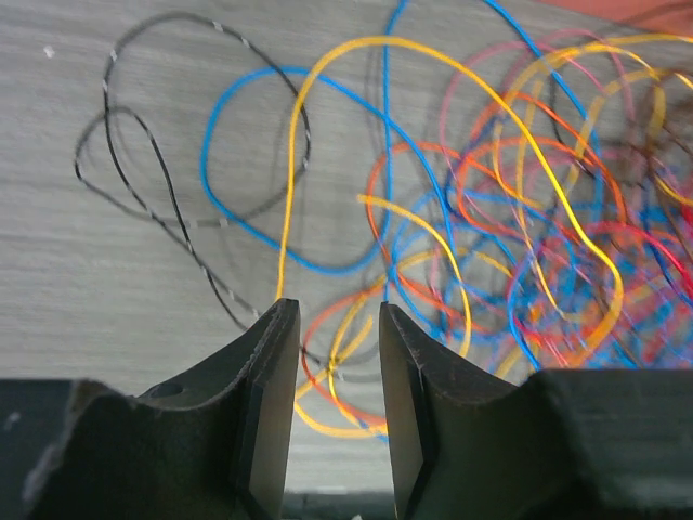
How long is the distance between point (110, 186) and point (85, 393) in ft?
0.609

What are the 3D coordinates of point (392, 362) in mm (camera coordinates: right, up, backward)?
(11, -25, -108)

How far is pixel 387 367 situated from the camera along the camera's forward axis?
12.4cm

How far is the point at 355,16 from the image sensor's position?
0.621 feet

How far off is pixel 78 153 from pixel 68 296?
0.221ft

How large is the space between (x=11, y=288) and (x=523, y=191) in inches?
9.99

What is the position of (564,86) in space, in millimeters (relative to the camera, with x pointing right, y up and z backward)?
(106, 86, -205)

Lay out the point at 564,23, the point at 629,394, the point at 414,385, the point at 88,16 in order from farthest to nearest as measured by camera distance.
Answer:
1. the point at 564,23
2. the point at 88,16
3. the point at 414,385
4. the point at 629,394

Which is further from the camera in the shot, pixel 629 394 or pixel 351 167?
pixel 351 167

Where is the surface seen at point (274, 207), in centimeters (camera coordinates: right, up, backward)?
(-3.5, 2.6, -20.5)

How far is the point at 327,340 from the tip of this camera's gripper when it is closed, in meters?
0.080

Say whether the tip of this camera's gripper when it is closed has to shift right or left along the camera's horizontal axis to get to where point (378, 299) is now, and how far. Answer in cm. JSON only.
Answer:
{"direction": "right", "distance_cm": 2.0}

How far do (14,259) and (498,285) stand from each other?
23.8 centimetres

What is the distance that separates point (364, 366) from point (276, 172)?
0.369 ft

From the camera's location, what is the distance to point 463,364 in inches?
3.56

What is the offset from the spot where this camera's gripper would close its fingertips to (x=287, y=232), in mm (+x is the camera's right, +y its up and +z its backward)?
(-26, 33, -59)

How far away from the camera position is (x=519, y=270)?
22.9 cm

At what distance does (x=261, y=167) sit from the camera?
19.9cm

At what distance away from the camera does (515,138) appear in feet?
0.697

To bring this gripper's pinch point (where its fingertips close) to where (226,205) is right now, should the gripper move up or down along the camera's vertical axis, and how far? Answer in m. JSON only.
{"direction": "up", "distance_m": 0.045}

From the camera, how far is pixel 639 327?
249 millimetres

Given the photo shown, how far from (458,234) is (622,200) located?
9.2cm

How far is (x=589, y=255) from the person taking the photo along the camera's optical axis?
0.754 ft

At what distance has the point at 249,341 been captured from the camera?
0.340ft

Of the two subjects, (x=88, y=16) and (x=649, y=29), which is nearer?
(x=88, y=16)

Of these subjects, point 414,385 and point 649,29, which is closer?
point 414,385

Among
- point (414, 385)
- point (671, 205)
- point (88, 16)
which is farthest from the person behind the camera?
point (671, 205)
